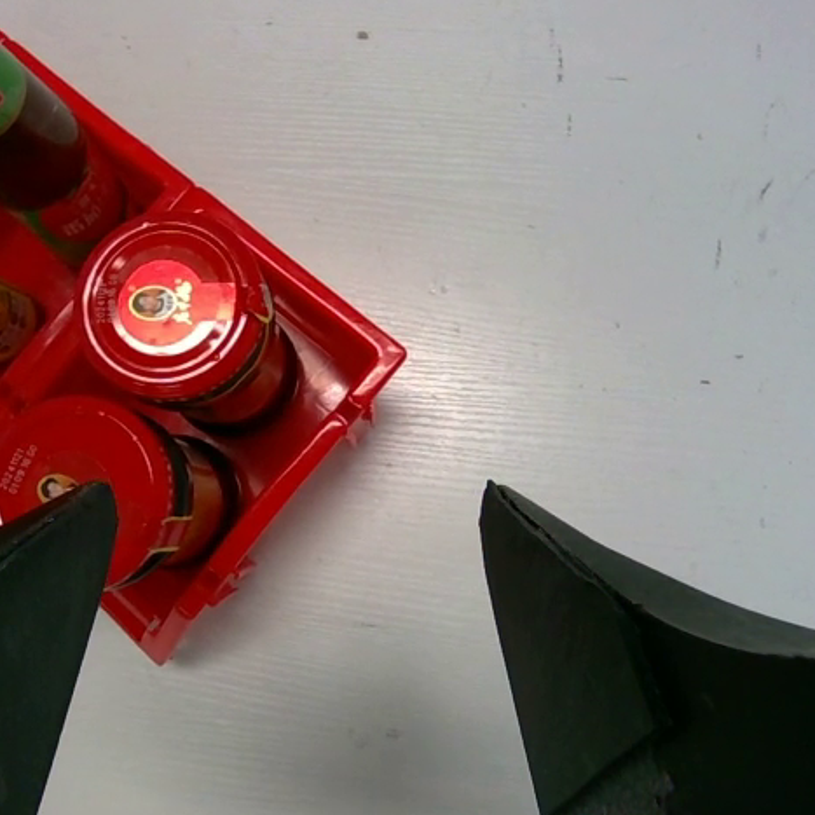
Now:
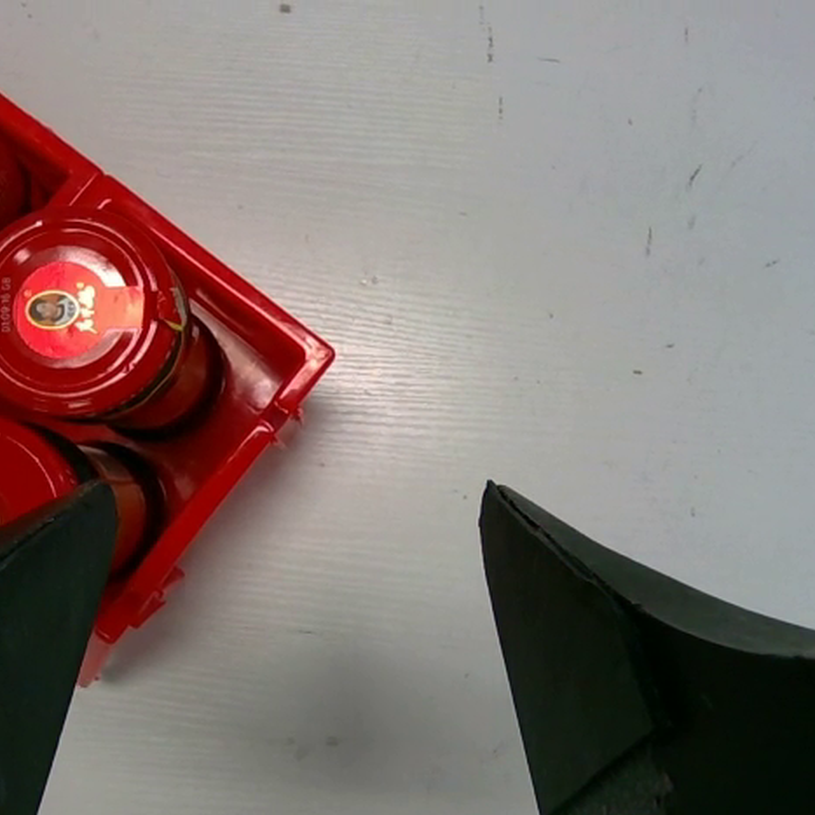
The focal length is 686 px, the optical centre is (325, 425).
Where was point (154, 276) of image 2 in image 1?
[244, 274]
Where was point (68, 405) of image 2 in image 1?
[163, 390]
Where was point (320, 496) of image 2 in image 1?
[386, 495]
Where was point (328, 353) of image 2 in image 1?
[400, 353]
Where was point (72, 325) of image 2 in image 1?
[170, 317]
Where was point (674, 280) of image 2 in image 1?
[744, 291]
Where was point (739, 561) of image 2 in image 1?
[811, 574]
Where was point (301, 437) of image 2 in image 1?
[369, 437]
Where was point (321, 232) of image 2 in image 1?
[393, 244]
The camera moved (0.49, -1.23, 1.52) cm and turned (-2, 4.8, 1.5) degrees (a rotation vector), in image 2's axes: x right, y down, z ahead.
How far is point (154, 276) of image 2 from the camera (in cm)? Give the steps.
In image 1: (244, 274)
Lens distortion: small
Without the rotation = (244, 274) rotated by (2, -4.8, -1.5) degrees = (180, 249)
Disparity in y = 249 - 276 = -27 px
Pixels from centre = 249 - 425 = -176 px
Depth = (focal length * move down - pixels from centre * move ahead) / disparity = (686 * (-1.23) - (-176) * 1.52) / (-27) = (-843.78 - (-267.52)) / (-27) = -576.26 / (-27) = 21.3 cm
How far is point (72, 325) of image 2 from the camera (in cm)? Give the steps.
In image 1: (170, 317)
Lens distortion: small
Without the rotation = (170, 317) rotated by (2, -4.8, -1.5) degrees = (104, 294)
Disparity in x = 104 - 72 = 32 px
Pixels from centre = 104 - 325 = -221 px
Depth = (focal length * move right - pixels from centre * move ahead) / disparity = (686 * 0.49 - (-221) * 1.52) / 32 = (336.14 - (-335.92)) / 32 = 672.06 / 32 = 21.0 cm
